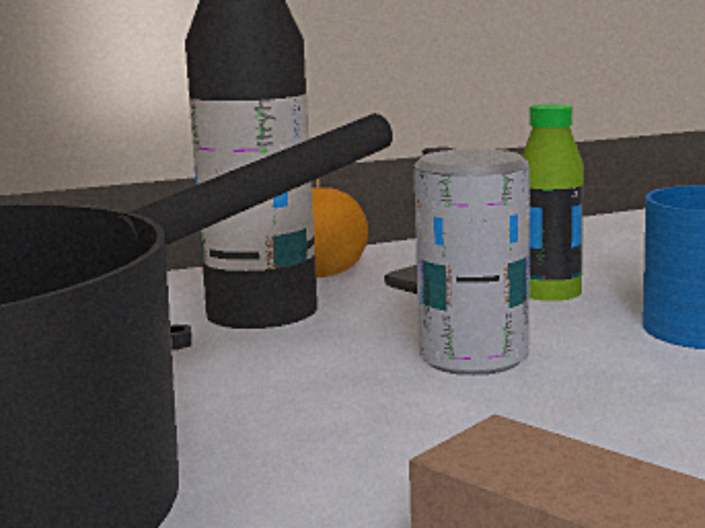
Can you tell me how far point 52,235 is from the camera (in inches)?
20.57

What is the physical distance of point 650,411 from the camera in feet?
1.687

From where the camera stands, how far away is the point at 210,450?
0.503m

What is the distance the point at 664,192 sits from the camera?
64.2cm

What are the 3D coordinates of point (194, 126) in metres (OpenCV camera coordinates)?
(-0.101, -0.089, 0.662)

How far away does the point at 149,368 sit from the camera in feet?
1.372

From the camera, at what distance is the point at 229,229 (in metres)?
0.662

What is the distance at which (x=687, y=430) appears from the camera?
0.490m

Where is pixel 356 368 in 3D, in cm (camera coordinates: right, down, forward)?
(0.3, 6.1, 59.7)

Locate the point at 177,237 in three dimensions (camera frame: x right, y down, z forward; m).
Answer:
(-0.085, -0.013, 0.504)

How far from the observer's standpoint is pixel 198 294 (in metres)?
0.759

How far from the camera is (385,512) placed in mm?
434
